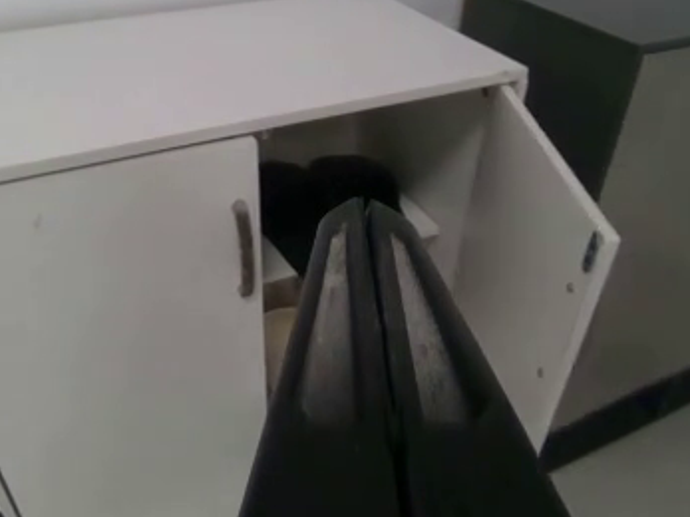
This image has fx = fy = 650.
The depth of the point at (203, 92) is 41 cm.
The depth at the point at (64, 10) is 54 cm.
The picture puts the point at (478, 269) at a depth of 60 cm.
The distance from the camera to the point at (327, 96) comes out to 42 cm.
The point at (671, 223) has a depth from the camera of 75 cm.
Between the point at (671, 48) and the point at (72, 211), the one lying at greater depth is the point at (671, 48).
